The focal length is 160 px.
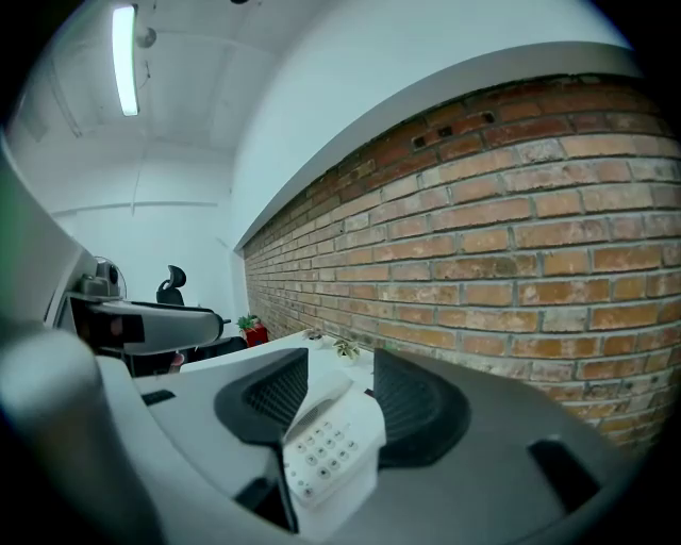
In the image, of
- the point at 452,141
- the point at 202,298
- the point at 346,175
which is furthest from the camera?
the point at 202,298

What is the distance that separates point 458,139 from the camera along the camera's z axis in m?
0.267

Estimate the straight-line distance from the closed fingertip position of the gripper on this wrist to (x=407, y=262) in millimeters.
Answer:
362

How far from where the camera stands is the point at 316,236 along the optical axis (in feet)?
2.295

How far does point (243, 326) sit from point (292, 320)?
81.4 centimetres

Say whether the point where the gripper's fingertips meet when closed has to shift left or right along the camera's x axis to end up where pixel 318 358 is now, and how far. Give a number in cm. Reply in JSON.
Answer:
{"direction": "left", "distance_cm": 6.5}

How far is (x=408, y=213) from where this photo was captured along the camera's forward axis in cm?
39.3

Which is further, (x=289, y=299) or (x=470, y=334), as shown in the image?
(x=289, y=299)

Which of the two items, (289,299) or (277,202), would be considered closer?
(277,202)

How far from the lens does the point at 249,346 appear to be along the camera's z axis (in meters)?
1.298

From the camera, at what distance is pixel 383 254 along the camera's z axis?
0.457 meters

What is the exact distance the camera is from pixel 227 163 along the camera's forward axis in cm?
188.4

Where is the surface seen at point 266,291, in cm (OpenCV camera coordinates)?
(-63.1, 17.8, 129.8)

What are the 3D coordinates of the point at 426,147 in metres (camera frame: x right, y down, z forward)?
(0.222, -0.318, 0.327)

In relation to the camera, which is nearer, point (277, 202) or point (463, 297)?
point (463, 297)

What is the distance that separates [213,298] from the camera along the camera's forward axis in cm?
175.6

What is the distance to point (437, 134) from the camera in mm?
298

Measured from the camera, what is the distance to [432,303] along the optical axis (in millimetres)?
362

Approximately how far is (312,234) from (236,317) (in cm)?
191.0

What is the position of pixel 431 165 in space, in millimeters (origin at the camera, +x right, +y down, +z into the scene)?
(227, -262, 329)

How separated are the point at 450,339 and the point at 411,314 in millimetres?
118

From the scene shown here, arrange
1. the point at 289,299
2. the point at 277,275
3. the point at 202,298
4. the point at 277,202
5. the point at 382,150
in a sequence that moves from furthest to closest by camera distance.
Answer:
1. the point at 202,298
2. the point at 277,275
3. the point at 289,299
4. the point at 277,202
5. the point at 382,150

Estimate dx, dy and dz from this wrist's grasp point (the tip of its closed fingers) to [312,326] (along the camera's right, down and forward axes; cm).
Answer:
(-13.4, 22.9, 67.1)

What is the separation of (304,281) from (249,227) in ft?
2.272

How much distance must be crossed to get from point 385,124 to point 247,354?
864 millimetres

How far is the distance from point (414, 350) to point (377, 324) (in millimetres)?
138

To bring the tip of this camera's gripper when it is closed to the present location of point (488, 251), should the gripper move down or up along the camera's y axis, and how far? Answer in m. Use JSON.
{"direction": "up", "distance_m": 0.092}
